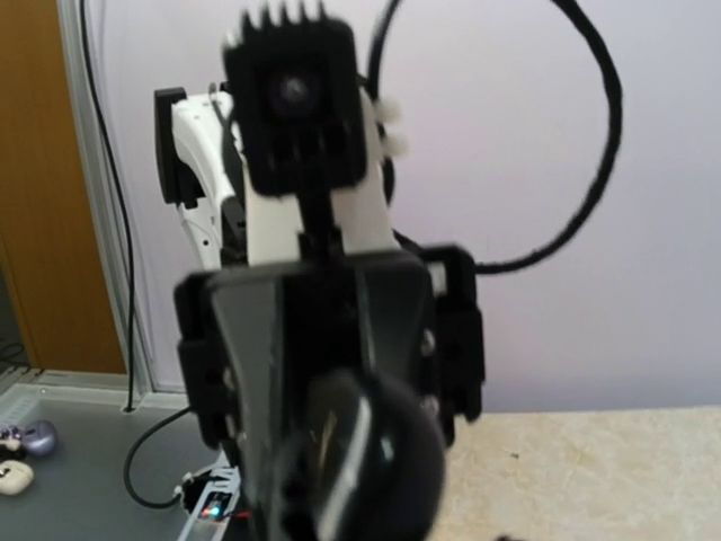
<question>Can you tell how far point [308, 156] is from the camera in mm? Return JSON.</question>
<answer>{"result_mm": 158}</answer>
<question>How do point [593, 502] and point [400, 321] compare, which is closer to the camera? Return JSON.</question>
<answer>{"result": "point [400, 321]"}</answer>
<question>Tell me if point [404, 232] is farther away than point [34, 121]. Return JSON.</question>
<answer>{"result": false}</answer>
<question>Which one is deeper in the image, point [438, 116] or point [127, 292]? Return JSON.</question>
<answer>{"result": "point [127, 292]"}</answer>
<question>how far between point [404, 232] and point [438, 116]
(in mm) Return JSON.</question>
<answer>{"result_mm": 149}</answer>
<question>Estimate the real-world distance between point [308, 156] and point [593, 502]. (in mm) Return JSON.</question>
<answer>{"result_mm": 566}</answer>
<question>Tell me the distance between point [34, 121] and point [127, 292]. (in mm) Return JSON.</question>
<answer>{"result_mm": 721}</answer>
